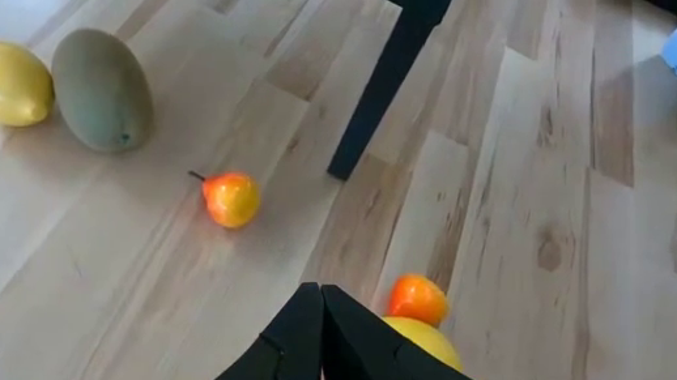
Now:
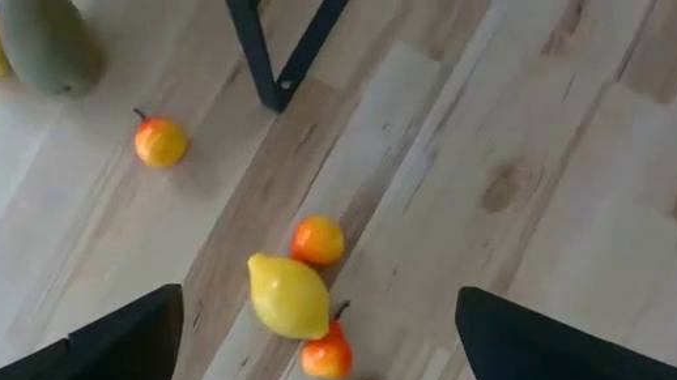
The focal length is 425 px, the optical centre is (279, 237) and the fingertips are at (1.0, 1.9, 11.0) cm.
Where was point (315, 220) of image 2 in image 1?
[412, 277]
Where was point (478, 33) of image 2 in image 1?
[488, 128]
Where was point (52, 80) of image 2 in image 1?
[113, 125]
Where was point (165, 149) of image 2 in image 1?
[244, 204]
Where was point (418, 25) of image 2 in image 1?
[443, 118]
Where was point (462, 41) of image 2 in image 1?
[478, 133]
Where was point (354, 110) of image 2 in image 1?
[410, 182]
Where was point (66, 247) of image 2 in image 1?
[101, 328]
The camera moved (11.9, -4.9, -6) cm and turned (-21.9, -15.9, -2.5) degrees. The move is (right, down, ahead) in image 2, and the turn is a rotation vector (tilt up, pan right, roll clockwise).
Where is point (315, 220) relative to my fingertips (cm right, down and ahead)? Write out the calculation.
In image 1: (412, 277)
Lens distortion: small
Without the rotation = (412, 277) rotated by (21.9, 15.9, 2.5) degrees = (569, 114)
Disparity in x = 569 - 315 = 254 px
Pixels from centre = 569 - 279 = 290 px
Depth = (focal length * move right - pixels from centre * move ahead) / disparity = (425 * 11.9 - 290 * (-6)) / 254 = (5057.5 - (-1740)) / 254 = 6797.5 / 254 = 26.8 cm
Right of the camera = (x - centre x) * depth / focal length = (315 - 279) * 26.8 / 425 = 2.3 cm
Down from the camera = (y - centre y) * depth / focal length = (220 - 237) * 26.8 / 425 = -1.1 cm
Offset = (right, down, depth) - fingertips = (2.3, -1.1, 26.8) - (1.0, 1.9, 11.0) = (1.3, -3.0, 15.8) cm
Is that point where the fingertips would close? no
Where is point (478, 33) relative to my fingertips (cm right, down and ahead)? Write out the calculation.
In image 1: (488, 128)
Lens distortion: small
Without the rotation = (488, 128) rotated by (21.9, 15.9, 2.5) degrees = (754, -116)
Disparity in x = 754 - 478 = 276 px
Pixels from centre = 754 - 279 = 475 px
Depth = (focal length * move right - pixels from centre * move ahead) / disparity = (425 * 11.9 - 475 * (-6)) / 276 = (5057.5 - (-2850)) / 276 = 7907.5 / 276 = 28.7 cm
Right of the camera ≈ 13.6 cm
Down from the camera ≈ -14.0 cm
Offset = (right, down, depth) - fingertips = (13.6, -14.0, 28.7) - (1.0, 1.9, 11.0) = (12.6, -15.9, 17.7) cm
Is that point where the fingertips would close? no
